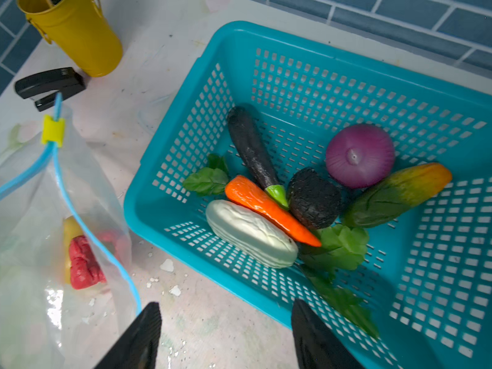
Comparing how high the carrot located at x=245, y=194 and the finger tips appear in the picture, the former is higher.
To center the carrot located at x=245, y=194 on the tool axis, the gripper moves 3.4 cm right and 3.9 cm down.
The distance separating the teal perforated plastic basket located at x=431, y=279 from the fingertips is 26.3 cm.
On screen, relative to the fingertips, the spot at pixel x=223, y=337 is lower.
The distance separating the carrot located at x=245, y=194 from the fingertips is 19.3 cm.
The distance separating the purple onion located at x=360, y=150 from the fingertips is 24.2 cm.
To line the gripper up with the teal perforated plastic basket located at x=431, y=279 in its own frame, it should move 22.7 cm right and 9.0 cm down.
